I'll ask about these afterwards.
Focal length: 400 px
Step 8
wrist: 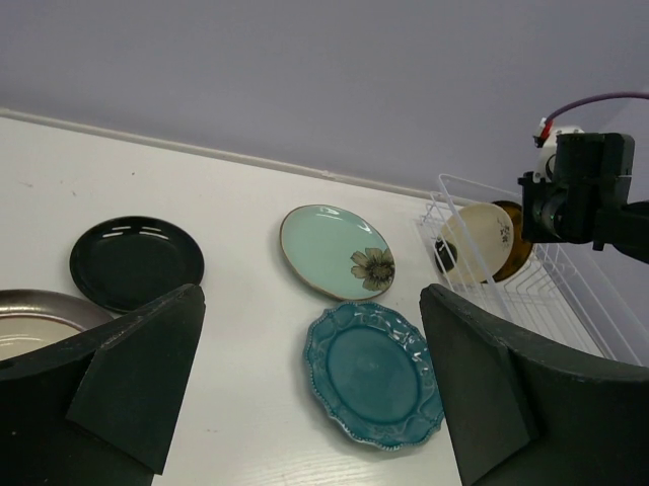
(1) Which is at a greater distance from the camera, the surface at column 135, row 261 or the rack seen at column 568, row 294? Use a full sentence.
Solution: Of the surface at column 135, row 261 and the rack seen at column 568, row 294, the more distant from the viewpoint is the rack seen at column 568, row 294.
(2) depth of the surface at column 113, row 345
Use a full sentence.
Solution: From where the picture was taken, the surface at column 113, row 345 is about 8.8 cm away.
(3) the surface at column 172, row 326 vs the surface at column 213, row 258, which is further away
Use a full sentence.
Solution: Ranking the surface at column 172, row 326 and the surface at column 213, row 258 by depth, the farther comes out as the surface at column 213, row 258.
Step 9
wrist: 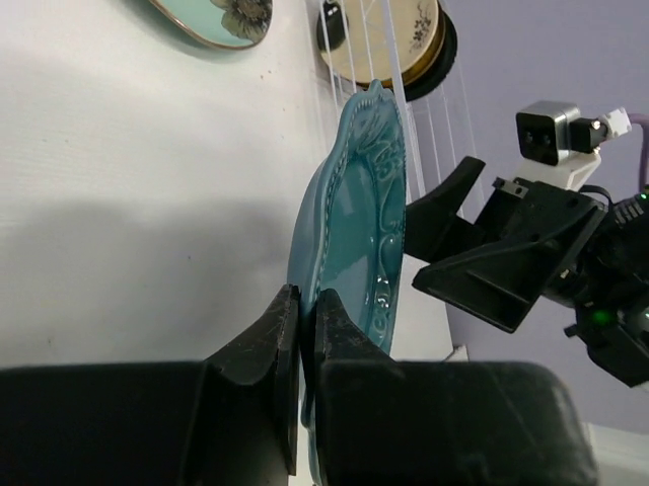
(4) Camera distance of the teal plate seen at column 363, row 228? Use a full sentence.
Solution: The z-distance from the camera to the teal plate seen at column 363, row 228 is 19.0 cm.
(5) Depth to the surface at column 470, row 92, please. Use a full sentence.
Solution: The z-distance from the camera to the surface at column 470, row 92 is 78.2 cm.
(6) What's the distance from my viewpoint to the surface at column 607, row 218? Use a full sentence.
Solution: Looking through the camera, the surface at column 607, row 218 is about 30.2 cm away.
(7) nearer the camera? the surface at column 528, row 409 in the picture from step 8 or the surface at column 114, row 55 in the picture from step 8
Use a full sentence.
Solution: Comparing how far the surface at column 528, row 409 in the picture from step 8 and the surface at column 114, row 55 in the picture from step 8 are from the camera, the nearer is the surface at column 528, row 409 in the picture from step 8.
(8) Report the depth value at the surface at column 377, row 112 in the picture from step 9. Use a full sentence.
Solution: The surface at column 377, row 112 in the picture from step 9 is at a depth of 17.6 cm.
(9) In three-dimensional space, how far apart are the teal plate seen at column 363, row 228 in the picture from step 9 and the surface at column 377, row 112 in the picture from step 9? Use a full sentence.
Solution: The straight-line distance between the teal plate seen at column 363, row 228 in the picture from step 9 and the surface at column 377, row 112 in the picture from step 9 is 5.3 cm.
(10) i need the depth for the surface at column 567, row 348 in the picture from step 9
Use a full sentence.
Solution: The depth of the surface at column 567, row 348 in the picture from step 9 is 71.4 cm.
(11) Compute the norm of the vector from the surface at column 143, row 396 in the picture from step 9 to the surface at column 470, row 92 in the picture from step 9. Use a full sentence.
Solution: The segment joining the surface at column 143, row 396 in the picture from step 9 and the surface at column 470, row 92 in the picture from step 9 has a length of 86.9 cm.
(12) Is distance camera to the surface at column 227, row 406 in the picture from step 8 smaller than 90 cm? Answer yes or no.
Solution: Yes
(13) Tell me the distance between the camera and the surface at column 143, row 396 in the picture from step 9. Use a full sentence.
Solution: From where the picture was taken, the surface at column 143, row 396 in the picture from step 9 is about 3.2 cm away.
